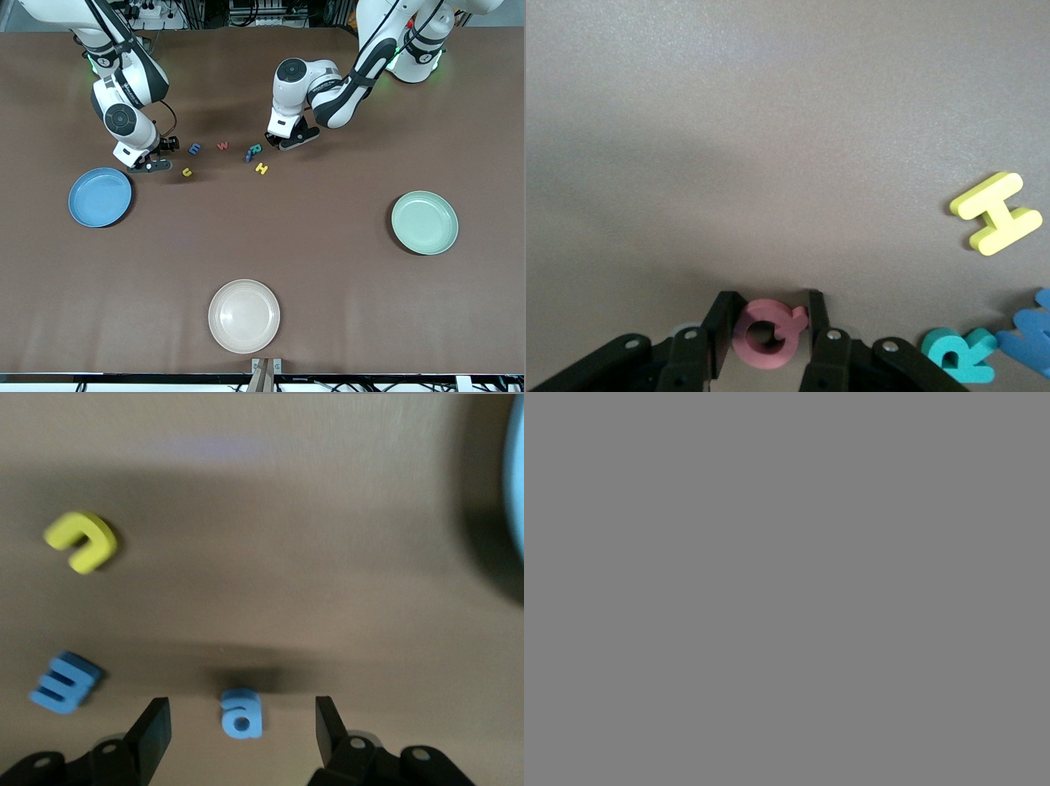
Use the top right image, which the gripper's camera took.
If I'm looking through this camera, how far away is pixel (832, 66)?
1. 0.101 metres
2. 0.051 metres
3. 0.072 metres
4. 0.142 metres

4.

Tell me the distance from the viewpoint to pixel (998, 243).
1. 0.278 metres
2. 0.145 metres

2.

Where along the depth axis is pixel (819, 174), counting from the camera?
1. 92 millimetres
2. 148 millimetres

2.

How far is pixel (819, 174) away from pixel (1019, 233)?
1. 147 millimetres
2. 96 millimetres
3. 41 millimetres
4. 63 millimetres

2.

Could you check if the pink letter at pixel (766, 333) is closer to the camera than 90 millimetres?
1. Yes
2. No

2.

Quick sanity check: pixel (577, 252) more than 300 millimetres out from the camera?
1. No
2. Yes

1.

